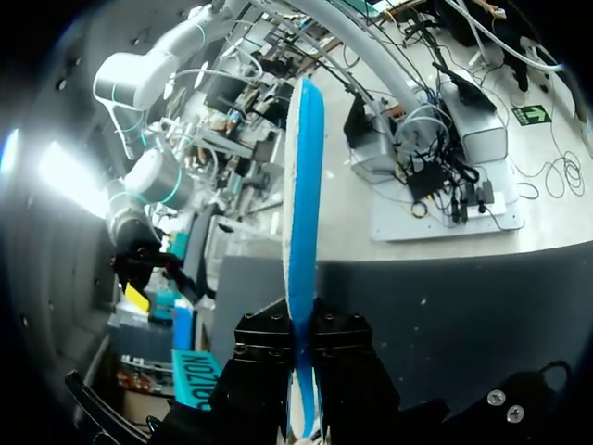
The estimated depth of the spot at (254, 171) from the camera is 2.2 m.
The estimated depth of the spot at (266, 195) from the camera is 2.2 m.
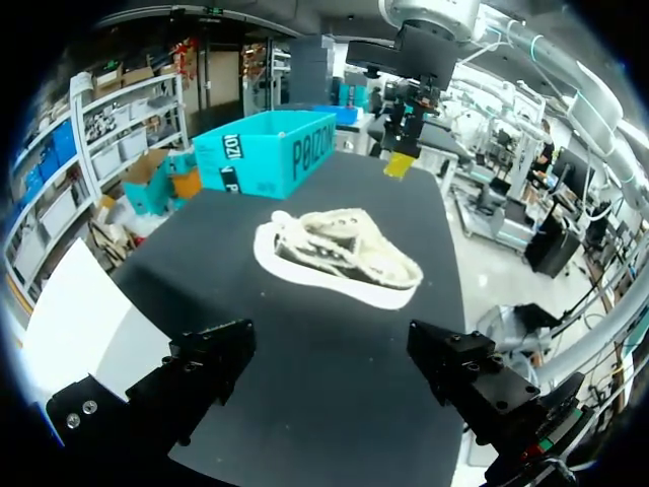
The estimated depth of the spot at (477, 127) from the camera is 3.3 m.
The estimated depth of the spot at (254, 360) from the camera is 0.2 m.
